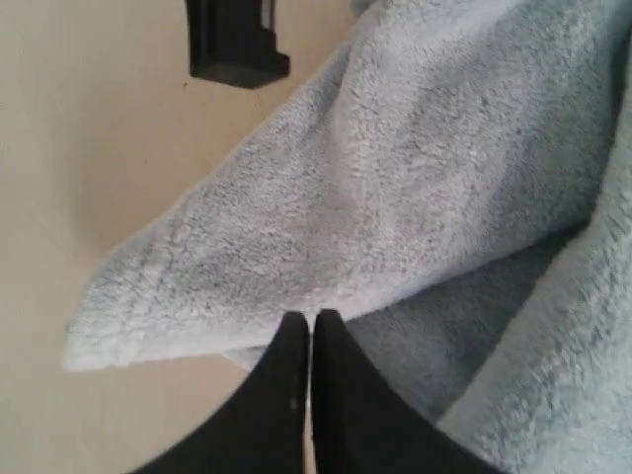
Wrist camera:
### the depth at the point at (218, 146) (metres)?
0.211 metres

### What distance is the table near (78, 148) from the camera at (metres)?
0.235 metres

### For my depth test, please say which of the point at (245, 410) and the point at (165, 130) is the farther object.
The point at (165, 130)

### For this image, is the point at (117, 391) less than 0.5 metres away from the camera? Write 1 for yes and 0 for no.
1

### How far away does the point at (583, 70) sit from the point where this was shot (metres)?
0.153 metres

